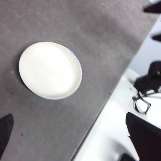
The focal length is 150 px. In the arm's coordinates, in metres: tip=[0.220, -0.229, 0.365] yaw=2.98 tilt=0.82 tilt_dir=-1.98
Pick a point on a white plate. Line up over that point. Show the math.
White plate: at (50, 70)
Going straight down, the gripper lands at: (40, 141)
Gap right in the picture ~ 0.015 m
Gap up in the picture ~ 0.217 m
Picture right, in the arm's axes = (cos(yaw), sin(yaw)) = (cos(2.98), sin(2.98)) = (-0.987, 0.161)
Picture up, in the arm's axes = (-sin(yaw), cos(yaw)) = (-0.161, -0.987)
Move = gap right * picture right + gap up * picture up = 0.015 * (-0.987, 0.161) + 0.217 * (-0.161, -0.987) = (-0.050, -0.212) m
New position = tip + move = (0.220, -0.229) + (-0.050, -0.212) = (0.170, -0.441) m
Distance to move = sqrt((-0.050)**2 + (-0.212)**2) = 0.218 m
Lined up already (within 0.02 m)? 0.218 >= 0.02, so no
